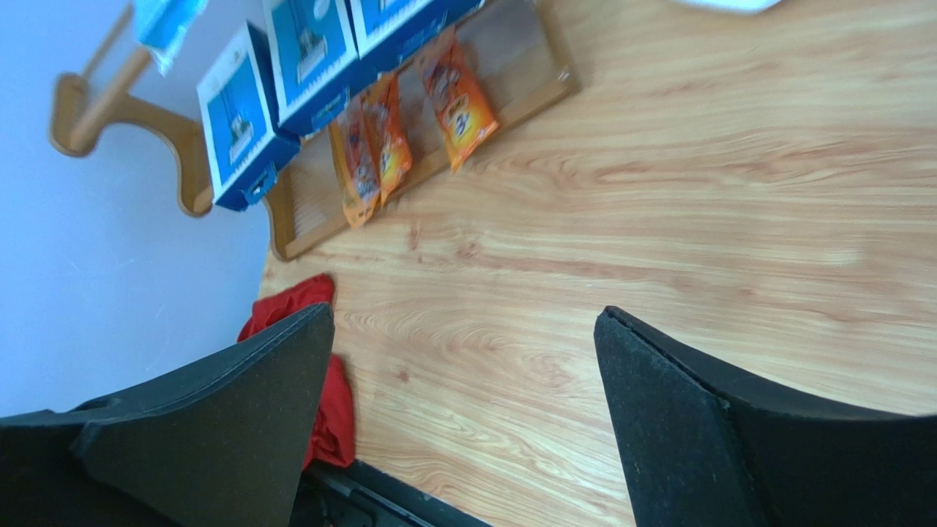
the narrow orange bag at (466, 119) left-right offset from the gripper axis: Right 4 millimeters
the narrow orange bag at (466, 119) forward distance from tips along the gripper's pointing direction: 370 millimeters
